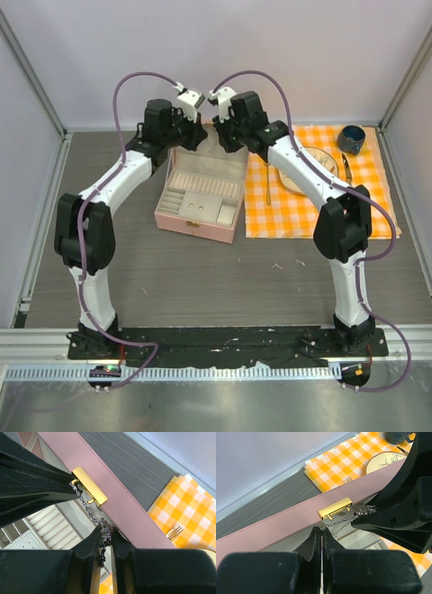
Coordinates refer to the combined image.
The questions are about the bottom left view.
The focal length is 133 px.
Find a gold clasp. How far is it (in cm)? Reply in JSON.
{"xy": [89, 486], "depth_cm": 9.6}
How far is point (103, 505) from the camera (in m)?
0.097
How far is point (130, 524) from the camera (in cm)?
9.7
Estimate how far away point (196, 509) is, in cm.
34.4
